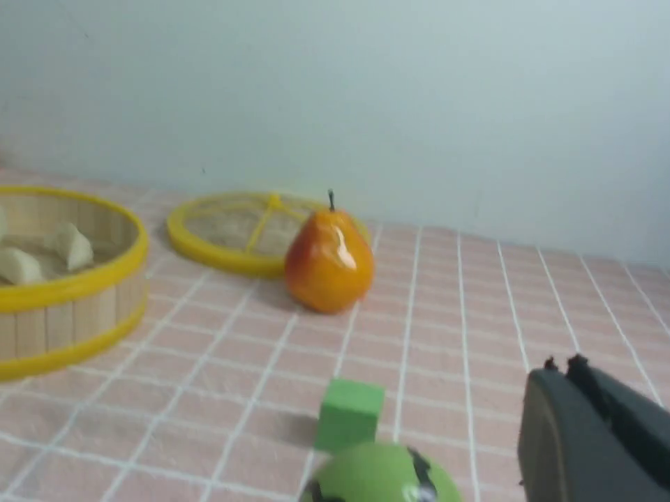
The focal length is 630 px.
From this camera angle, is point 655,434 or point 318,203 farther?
point 318,203

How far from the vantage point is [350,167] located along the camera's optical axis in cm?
79.3

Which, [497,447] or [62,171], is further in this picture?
[62,171]

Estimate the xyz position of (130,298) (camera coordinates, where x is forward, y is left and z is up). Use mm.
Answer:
(475, 155, -36)

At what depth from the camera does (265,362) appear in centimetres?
47.1

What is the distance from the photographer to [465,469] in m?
0.388

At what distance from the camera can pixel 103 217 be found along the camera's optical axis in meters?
0.569

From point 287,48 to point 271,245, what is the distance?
0.848 ft

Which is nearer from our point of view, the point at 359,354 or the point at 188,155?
the point at 359,354

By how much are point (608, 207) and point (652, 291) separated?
11.9 centimetres

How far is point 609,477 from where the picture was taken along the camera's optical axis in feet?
0.266

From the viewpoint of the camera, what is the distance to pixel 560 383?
10.2 cm

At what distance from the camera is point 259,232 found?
0.671m

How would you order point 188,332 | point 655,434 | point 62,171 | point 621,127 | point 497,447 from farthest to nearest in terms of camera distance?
point 62,171
point 621,127
point 188,332
point 497,447
point 655,434

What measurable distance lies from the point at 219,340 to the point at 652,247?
1.808ft

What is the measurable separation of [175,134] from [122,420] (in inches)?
19.60

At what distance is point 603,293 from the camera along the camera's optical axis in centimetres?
67.5

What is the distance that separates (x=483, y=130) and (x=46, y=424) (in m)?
0.569

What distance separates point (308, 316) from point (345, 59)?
345mm

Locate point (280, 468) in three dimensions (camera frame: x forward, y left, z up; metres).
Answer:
(0.367, 0.032, -0.127)

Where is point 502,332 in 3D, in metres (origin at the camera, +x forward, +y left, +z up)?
(0.565, -0.148, -0.072)

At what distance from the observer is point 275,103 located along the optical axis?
77.8 centimetres

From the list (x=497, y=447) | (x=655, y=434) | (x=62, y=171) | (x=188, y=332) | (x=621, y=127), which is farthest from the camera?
(x=62, y=171)
